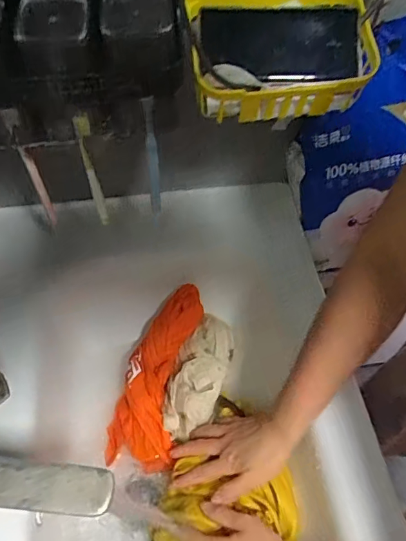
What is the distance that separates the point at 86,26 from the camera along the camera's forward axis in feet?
1.277

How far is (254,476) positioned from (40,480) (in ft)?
0.807

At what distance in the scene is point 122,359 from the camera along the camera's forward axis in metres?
0.686

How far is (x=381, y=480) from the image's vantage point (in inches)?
19.27

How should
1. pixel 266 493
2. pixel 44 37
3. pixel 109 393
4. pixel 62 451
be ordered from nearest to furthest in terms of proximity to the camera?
pixel 44 37 < pixel 266 493 < pixel 62 451 < pixel 109 393

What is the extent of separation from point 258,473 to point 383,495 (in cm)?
13.1

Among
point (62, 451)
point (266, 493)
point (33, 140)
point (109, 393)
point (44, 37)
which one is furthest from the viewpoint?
point (109, 393)

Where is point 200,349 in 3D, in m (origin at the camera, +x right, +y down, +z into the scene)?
(-0.003, 0.113, 0.651)

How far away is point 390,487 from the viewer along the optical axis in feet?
1.584

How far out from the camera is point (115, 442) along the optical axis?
609 mm

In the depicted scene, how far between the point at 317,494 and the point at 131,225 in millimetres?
439

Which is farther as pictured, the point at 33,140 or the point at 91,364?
the point at 91,364

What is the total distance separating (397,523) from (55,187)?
59.1 cm

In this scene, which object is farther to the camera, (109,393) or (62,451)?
(109,393)

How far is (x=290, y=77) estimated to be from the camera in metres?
0.486

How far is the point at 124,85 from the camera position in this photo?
1.402ft

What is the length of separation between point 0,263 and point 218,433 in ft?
1.239

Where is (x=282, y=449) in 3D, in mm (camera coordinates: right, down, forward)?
(86, 194, 495)

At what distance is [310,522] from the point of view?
0.477m

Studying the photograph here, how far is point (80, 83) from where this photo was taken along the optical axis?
414 millimetres

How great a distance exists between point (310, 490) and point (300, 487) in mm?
11

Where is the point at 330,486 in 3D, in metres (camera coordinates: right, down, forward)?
(0.138, 0.234, 0.494)
